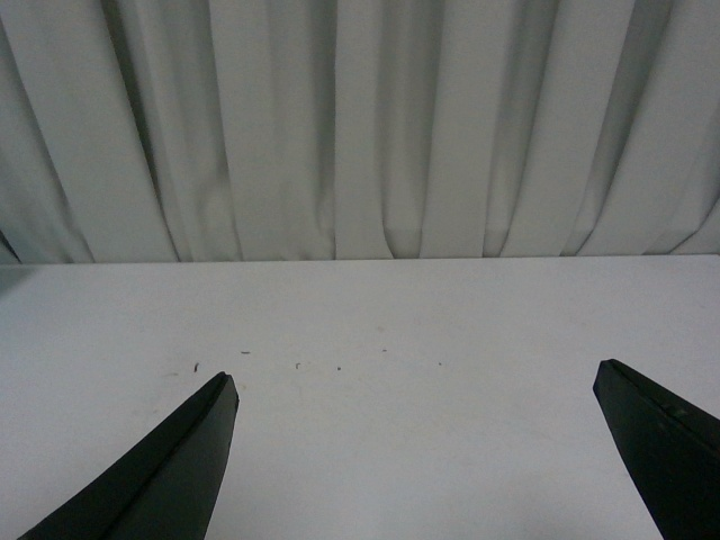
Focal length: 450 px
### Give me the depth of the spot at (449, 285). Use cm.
66.5cm

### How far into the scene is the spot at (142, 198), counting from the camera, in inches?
23.8in

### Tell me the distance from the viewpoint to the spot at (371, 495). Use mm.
360mm

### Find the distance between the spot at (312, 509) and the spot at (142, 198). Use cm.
46.3cm

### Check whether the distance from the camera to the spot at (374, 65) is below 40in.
yes

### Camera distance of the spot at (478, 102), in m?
0.533m

